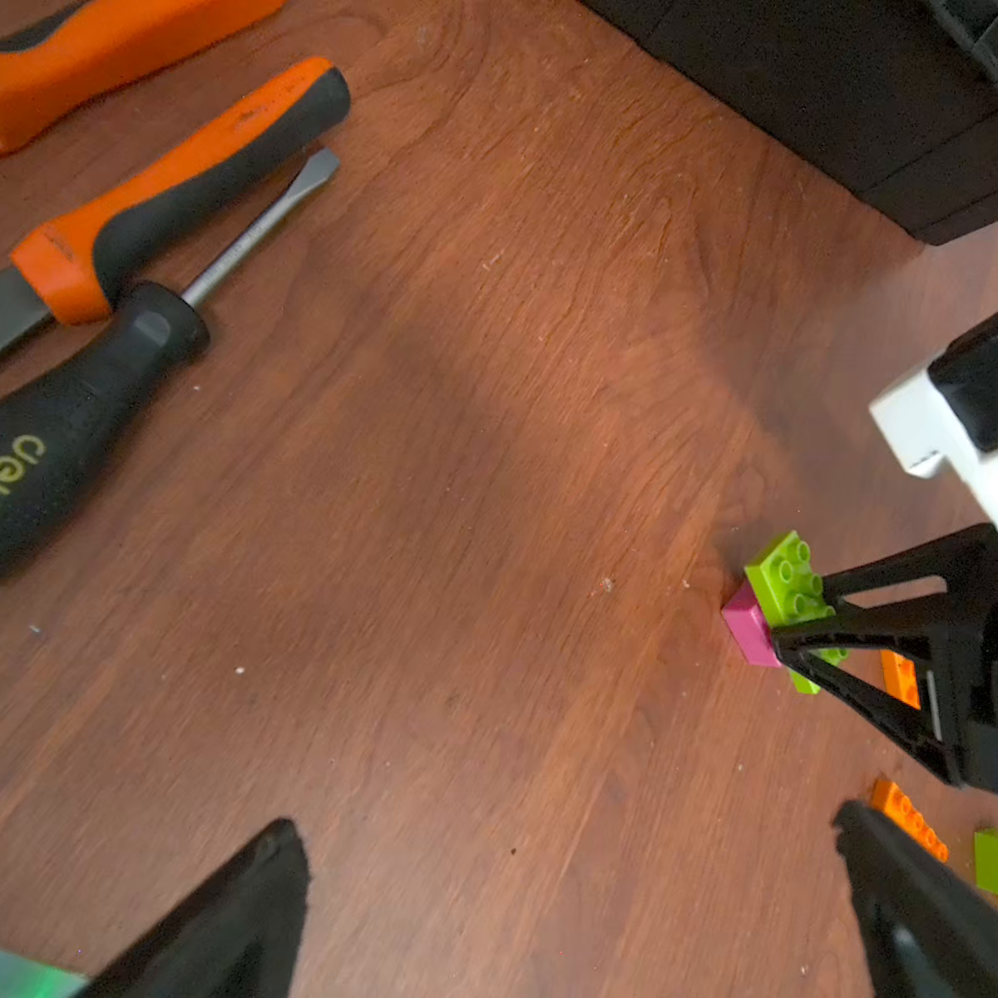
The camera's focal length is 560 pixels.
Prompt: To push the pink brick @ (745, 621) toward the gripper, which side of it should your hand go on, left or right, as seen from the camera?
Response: Right.

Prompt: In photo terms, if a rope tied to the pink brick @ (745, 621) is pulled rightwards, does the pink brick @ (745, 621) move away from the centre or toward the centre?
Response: Away from the centre.

